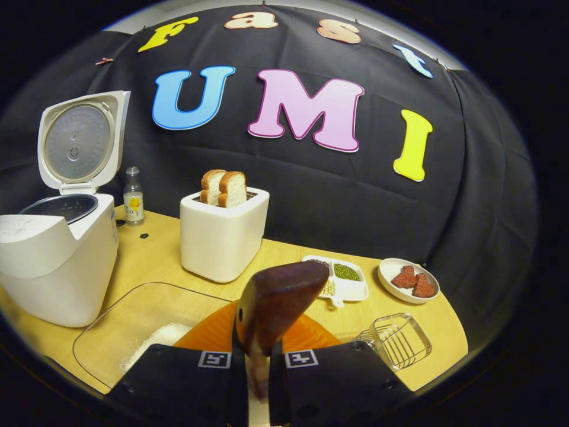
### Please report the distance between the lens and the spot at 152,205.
61.0 centimeters

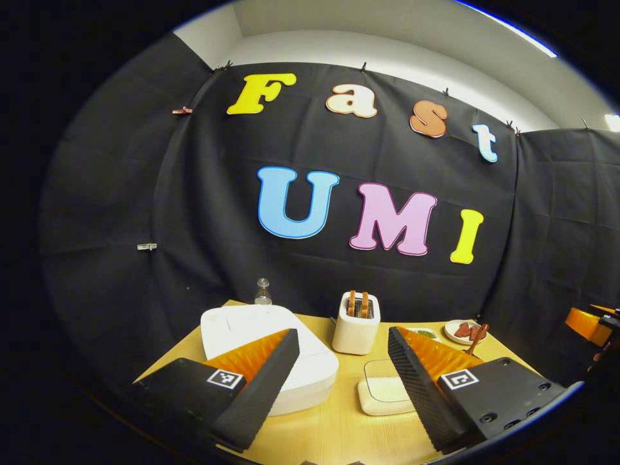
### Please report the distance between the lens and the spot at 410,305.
76.7 centimeters

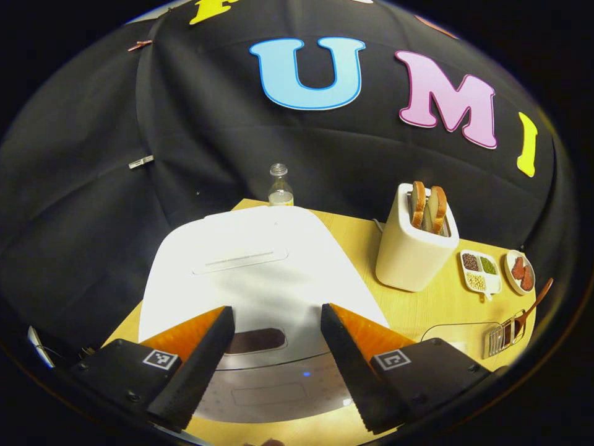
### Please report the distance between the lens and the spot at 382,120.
42.4 centimeters

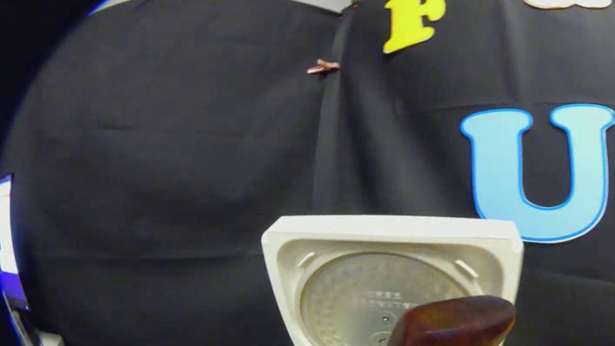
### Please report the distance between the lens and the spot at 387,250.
20.4 centimeters

